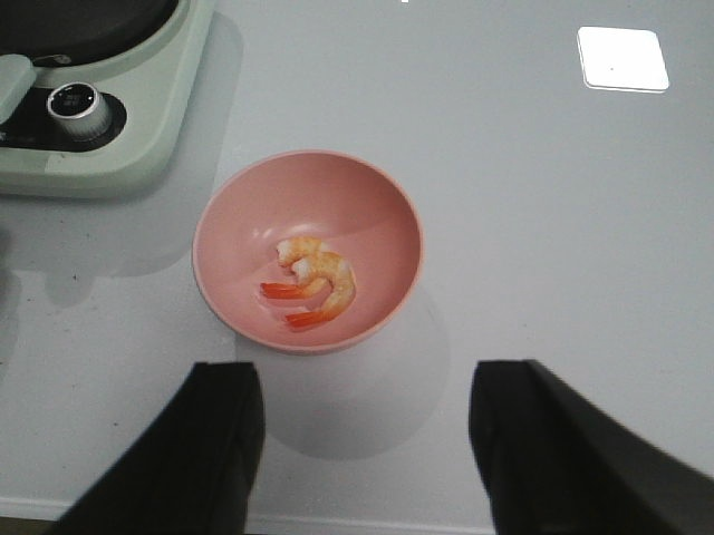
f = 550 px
camera depth of the shrimp seen at <318, 284> = 358 millimetres
pixel <51, 45> behind pixel <449, 509> (depth) = 63 millimetres
the pink bowl seen at <239, 224> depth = 355 millimetres
